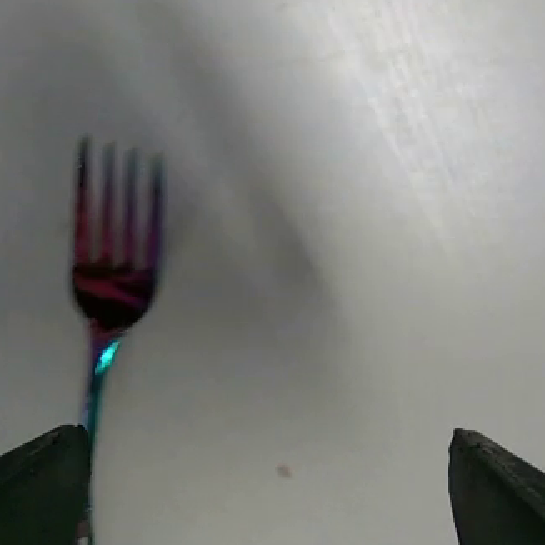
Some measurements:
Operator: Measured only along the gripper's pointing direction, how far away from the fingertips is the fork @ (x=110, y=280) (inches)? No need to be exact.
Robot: 3 in.
